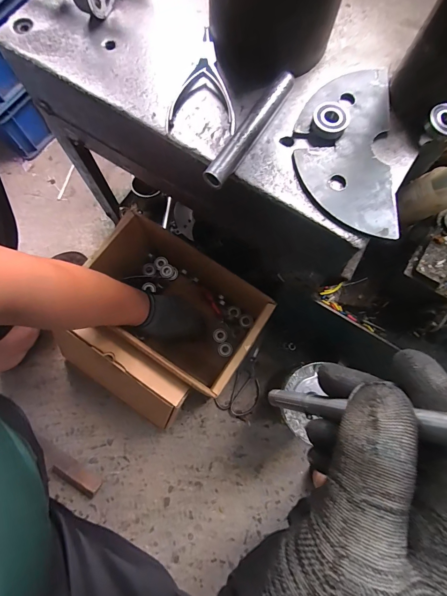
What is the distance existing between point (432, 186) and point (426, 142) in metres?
0.061

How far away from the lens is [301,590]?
104 millimetres

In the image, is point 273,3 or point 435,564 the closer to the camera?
point 435,564

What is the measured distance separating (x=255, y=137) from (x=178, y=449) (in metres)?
0.604

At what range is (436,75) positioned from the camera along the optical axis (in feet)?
0.973

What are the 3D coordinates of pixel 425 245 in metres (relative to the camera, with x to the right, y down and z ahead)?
(0.252, -0.066, 0.398)

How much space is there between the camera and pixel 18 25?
14.05 inches

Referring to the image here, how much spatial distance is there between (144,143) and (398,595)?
1.315 feet

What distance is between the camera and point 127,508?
2.117ft

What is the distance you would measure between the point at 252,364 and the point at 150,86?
53.5 centimetres

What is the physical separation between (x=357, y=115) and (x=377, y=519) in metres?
0.356

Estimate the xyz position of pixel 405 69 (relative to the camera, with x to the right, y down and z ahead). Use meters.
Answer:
(0.176, -0.222, 0.310)

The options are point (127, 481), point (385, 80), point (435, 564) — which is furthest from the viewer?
point (127, 481)

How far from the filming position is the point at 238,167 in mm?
315

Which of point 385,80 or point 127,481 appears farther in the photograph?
point 127,481

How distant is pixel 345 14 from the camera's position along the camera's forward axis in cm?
37.1

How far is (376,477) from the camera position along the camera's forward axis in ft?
0.354

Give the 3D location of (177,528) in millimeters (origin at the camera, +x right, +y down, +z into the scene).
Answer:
(-92, 460, 637)

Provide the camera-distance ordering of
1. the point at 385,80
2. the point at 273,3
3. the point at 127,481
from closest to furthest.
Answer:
1. the point at 273,3
2. the point at 385,80
3. the point at 127,481

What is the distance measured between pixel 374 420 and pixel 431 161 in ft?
1.250

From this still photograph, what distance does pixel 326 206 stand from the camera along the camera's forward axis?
1.004 feet

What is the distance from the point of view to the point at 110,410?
0.681m

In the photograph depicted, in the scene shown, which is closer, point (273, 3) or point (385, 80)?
point (273, 3)
